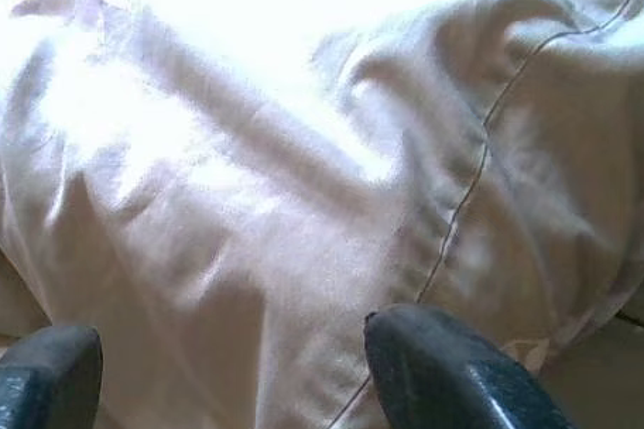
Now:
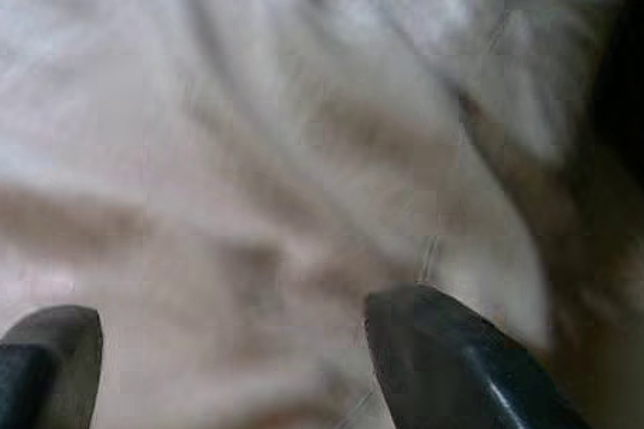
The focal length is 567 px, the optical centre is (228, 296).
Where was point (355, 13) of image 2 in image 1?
out of view
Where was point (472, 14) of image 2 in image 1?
out of view
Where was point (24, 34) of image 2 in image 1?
out of view
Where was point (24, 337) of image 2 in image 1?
on the gripper
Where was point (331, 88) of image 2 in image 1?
out of view
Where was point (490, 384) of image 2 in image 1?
on the gripper
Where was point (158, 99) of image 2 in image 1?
out of view
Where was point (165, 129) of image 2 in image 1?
out of view
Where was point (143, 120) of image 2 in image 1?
out of view
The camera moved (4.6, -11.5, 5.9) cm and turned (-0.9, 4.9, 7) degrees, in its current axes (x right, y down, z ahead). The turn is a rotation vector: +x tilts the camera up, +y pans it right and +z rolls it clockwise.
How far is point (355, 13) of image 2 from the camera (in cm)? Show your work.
Match in image 1: out of view, so can't triangulate
Depth: about 18.3 cm
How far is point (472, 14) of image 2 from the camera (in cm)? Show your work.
Match in image 1: out of view, so can't triangulate
Depth: about 17.7 cm
